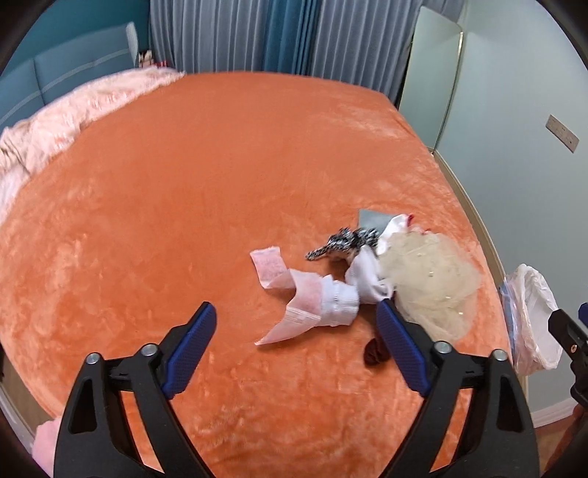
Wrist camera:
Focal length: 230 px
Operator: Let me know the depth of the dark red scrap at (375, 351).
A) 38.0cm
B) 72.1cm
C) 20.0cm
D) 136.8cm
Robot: C
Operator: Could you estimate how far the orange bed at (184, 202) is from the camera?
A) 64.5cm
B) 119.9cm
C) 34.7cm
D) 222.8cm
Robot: C
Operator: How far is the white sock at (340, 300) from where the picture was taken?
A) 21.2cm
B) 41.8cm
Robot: A
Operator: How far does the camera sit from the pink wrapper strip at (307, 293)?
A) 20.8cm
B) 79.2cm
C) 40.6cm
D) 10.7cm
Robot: A
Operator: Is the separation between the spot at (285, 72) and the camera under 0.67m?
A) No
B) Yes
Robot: A
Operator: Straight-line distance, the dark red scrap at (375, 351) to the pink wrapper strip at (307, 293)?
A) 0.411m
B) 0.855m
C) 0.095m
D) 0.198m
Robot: C
